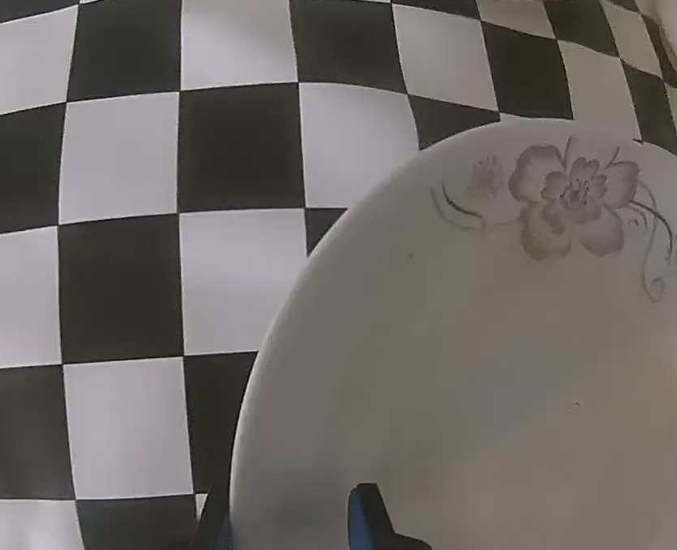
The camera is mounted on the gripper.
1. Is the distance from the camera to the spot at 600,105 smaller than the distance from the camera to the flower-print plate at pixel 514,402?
No.
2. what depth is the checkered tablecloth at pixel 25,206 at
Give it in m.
Roughly 0.146 metres.
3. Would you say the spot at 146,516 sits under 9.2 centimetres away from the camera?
No.
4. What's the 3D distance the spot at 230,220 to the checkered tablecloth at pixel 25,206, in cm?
Roughly 7.2 centimetres.
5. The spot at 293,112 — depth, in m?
Roughly 0.171 metres.
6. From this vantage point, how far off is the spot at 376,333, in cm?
Roughly 13.0 centimetres.
